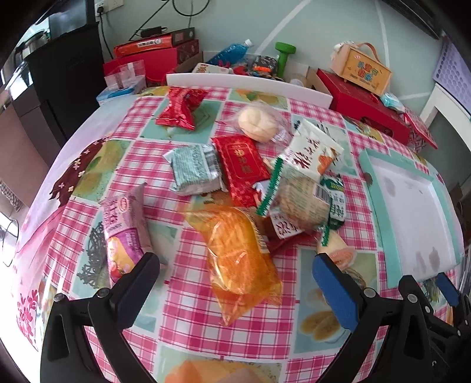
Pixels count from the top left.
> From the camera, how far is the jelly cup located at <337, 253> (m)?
0.147 m
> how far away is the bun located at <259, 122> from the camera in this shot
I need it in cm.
22.6 cm
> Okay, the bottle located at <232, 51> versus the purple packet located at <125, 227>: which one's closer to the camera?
the purple packet
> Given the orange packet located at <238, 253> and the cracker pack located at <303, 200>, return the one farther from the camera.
the cracker pack
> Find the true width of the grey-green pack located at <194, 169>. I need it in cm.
5.3 cm
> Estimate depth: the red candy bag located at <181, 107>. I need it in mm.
241 mm
